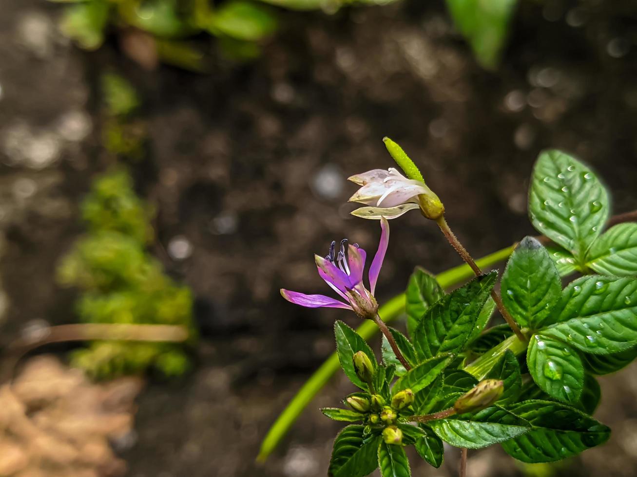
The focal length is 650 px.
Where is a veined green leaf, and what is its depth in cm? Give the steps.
Position in the image: (567, 201)
Edge pixels: (548, 151), (583, 261)
Span in pixels = sqrt((583 - 548)^2 + (261 - 151)^2) = 115 px
Real span ≈ 1.7 cm
Depth = focal length * real span / span in pixels = 650 * 1.7 / 115 = 9.6 cm
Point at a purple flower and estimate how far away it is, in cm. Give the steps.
Position in the image: (346, 278)
Edge pixels: (307, 307), (388, 241)
Span in pixels = sqrt((388 - 307)^2 + (307 - 241)^2) = 104 px
Real span ≈ 1.4 cm
Depth = focal length * real span / span in pixels = 650 * 1.4 / 104 = 8.7 cm
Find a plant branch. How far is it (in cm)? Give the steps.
Position in the image: (477, 273)
Edge pixels: (438, 217), (525, 339)
Span in pixels = sqrt((525 - 438)^2 + (339 - 217)^2) = 150 px
Real span ≈ 1.9 cm
Depth = focal length * real span / span in pixels = 650 * 1.9 / 150 = 8.2 cm
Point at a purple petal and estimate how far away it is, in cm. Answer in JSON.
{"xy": [379, 254], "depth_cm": 8.5}
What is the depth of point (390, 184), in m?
0.084
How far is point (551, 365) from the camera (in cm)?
8.1
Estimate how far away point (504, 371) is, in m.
0.081
